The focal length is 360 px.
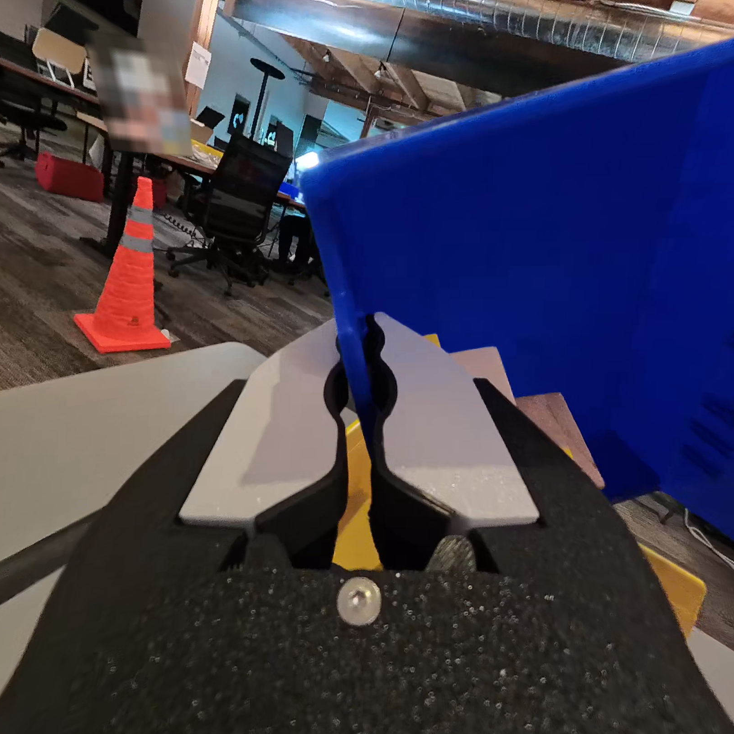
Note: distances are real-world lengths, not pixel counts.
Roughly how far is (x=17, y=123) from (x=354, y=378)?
16.356 ft

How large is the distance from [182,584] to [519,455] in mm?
64

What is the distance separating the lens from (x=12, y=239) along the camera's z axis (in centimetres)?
207.5

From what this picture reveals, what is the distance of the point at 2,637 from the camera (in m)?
0.187

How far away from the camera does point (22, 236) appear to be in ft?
7.022

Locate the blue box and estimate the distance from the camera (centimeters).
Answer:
[542, 266], 19.5 centimeters

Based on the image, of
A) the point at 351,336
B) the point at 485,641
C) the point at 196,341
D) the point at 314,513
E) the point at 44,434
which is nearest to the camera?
the point at 485,641

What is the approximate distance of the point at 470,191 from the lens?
6.71 inches

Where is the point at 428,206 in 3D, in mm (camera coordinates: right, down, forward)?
(30, -78, 171)

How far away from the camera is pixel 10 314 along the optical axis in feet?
4.845

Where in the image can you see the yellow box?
[678,591]

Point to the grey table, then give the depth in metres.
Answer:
[71,431], 0.304 metres

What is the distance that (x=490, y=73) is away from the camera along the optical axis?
11.221 feet

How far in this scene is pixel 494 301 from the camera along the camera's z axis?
200 millimetres

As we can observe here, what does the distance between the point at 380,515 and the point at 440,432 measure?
0.022 meters

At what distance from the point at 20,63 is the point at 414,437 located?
4.559 meters

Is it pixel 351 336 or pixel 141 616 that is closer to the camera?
pixel 141 616

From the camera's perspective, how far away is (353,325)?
0.099 metres

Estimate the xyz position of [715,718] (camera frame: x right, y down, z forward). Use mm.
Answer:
(41, 41, 45)

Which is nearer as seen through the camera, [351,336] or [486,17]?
[351,336]
